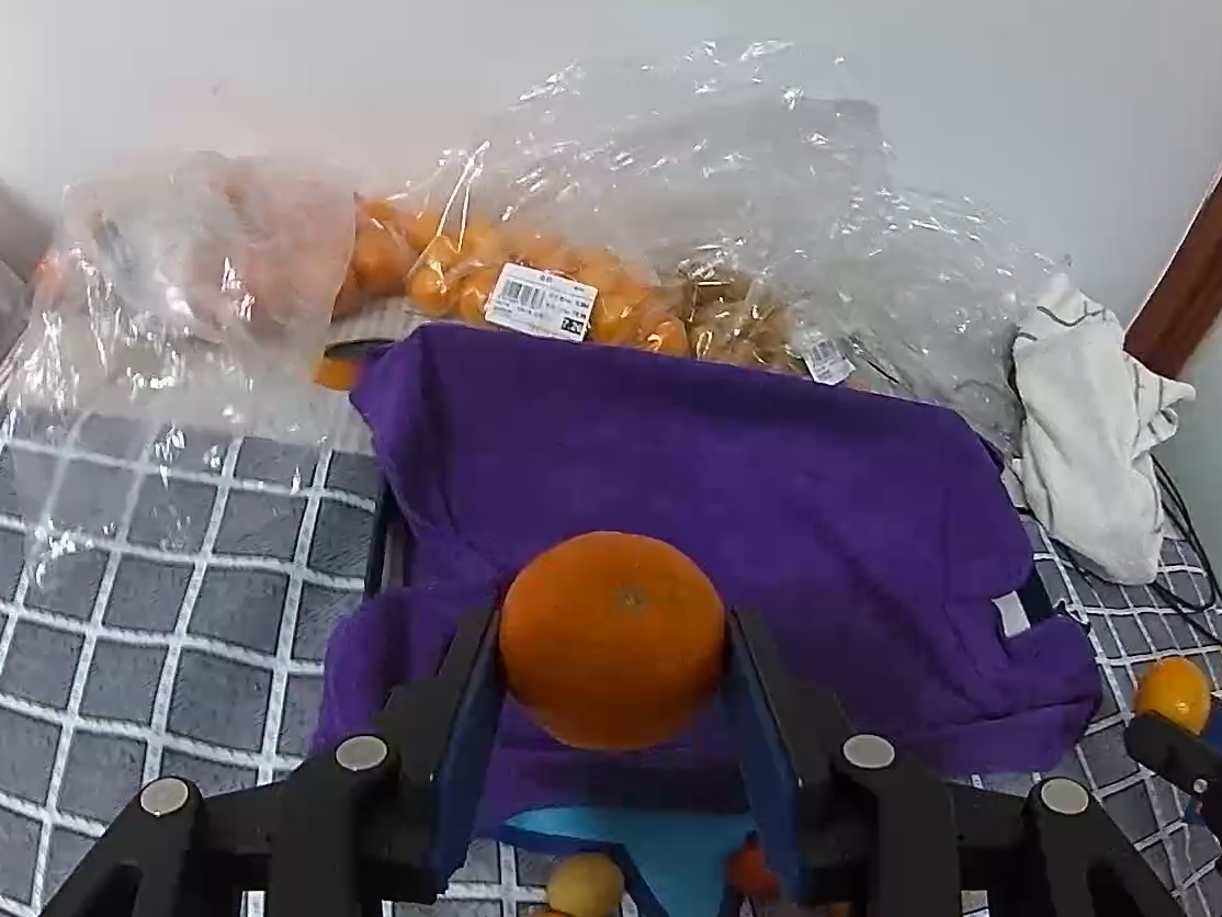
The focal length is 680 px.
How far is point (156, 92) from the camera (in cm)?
33.1
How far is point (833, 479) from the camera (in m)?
0.363
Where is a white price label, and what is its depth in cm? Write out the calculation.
Position in the image: (541, 303)
Opposite edges: (493, 290), (589, 317)
Apparent size = √((589 − 493)² + (317 − 290)²) = 100 px
True size ≈ 5.7 cm
Distance = focal length × true size ÷ apparent size = 680 × 5.7 ÷ 100 = 38.8 cm
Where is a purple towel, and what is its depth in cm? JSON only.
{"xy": [851, 516], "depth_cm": 34.5}
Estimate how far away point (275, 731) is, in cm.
20.2
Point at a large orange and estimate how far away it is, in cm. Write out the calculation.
Position in the image: (613, 630)
Opposite edges: (499, 641), (723, 641)
Apparent size = 723 − 499 = 224 px
True size ≈ 3.7 cm
Distance = focal length × true size ÷ apparent size = 680 × 3.7 ÷ 224 = 11.2 cm
